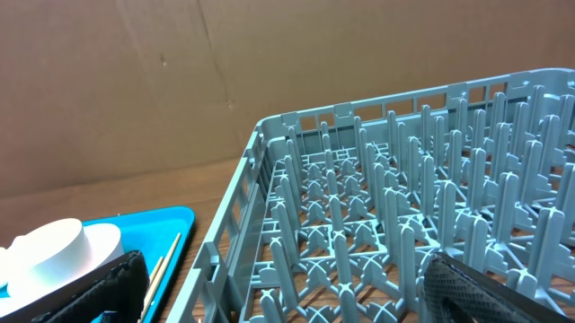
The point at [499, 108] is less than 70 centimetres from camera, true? Yes.
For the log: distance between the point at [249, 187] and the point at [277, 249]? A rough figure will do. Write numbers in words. Fifteen centimetres.
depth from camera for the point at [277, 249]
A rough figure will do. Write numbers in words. Twenty-four centimetres.
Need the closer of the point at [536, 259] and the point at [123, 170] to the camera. The point at [536, 259].
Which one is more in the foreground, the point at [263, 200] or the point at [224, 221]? The point at [224, 221].
